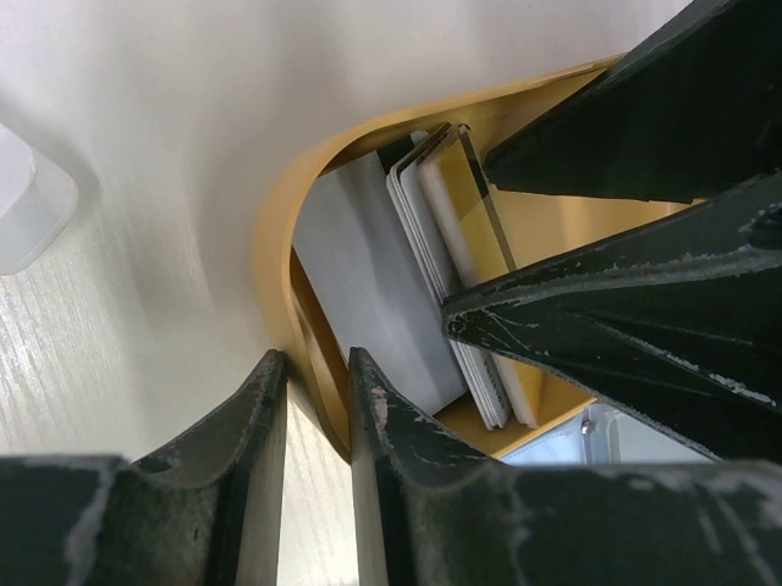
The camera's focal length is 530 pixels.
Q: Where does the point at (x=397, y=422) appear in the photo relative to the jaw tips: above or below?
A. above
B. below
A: B
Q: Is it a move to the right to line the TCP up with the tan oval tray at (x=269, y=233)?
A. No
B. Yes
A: A
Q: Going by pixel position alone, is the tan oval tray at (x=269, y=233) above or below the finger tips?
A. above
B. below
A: A
